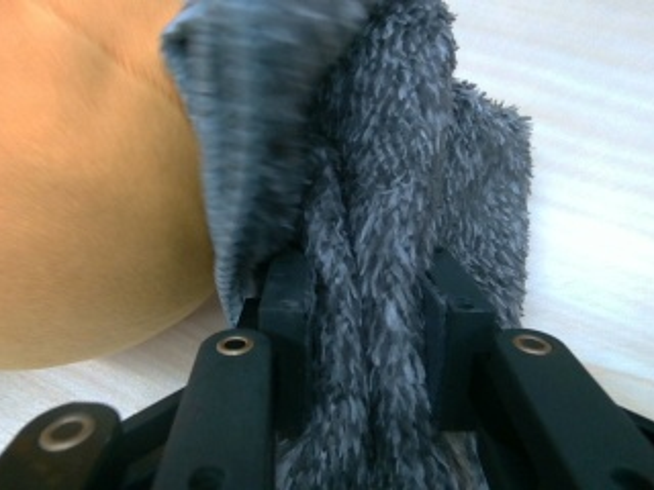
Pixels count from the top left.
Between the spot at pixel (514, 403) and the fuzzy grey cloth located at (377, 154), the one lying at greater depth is the fuzzy grey cloth located at (377, 154).
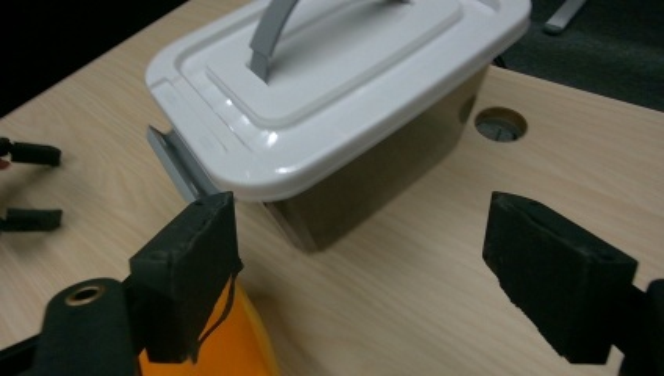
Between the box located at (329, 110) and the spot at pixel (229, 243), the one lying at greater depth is the box located at (329, 110).
